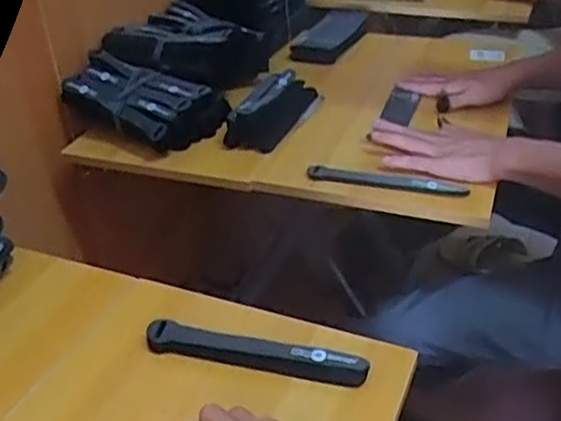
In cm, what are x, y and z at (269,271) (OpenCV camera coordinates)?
(-2.4, 13.0, 138.0)

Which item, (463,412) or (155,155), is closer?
(155,155)

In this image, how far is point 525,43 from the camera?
1.30 metres

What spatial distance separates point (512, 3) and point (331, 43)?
469 millimetres

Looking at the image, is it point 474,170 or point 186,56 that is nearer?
point 474,170

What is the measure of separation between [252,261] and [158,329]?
782 millimetres

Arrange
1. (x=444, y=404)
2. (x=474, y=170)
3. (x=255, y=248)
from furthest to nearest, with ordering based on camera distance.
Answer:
(x=255, y=248) → (x=444, y=404) → (x=474, y=170)

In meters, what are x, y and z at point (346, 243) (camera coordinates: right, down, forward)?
(0.141, 0.071, 1.386)

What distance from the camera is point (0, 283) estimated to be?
0.69 m

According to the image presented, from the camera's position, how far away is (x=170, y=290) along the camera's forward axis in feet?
2.17

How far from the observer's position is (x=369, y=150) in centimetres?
88.2

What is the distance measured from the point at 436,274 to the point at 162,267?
597 mm

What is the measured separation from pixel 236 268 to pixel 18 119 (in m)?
0.58

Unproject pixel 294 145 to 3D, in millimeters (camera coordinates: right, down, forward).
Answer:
(19, -88, 885)

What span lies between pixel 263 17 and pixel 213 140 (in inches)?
13.41

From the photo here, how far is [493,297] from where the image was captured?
2.652 ft

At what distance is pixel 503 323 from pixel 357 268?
63.0 cm

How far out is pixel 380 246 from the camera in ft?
4.52

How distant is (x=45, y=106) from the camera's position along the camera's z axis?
0.95m

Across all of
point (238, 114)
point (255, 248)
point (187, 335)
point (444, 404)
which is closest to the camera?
point (187, 335)

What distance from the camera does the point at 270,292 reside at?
4.627 feet

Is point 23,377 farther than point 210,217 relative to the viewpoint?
No

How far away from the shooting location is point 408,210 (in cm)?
79.1
